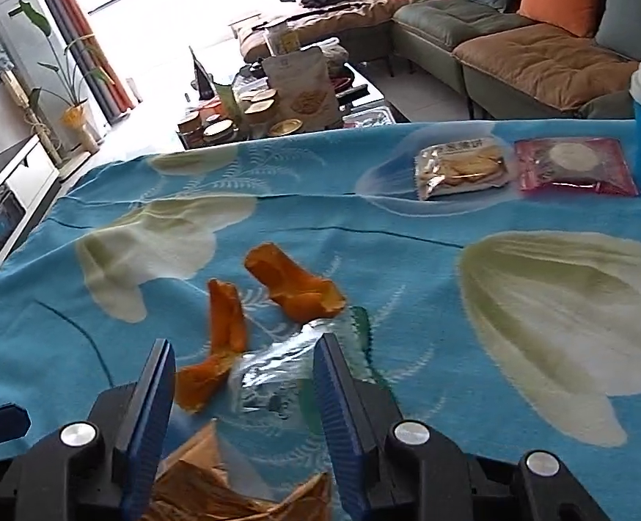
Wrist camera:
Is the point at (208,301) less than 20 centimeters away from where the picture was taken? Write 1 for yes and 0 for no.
0
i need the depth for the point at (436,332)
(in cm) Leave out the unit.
20.1
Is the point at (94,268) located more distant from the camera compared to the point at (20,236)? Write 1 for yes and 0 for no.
0
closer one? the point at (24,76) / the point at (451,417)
point at (451,417)
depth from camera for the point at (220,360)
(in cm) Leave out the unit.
21.2
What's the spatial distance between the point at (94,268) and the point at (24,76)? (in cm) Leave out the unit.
323.7
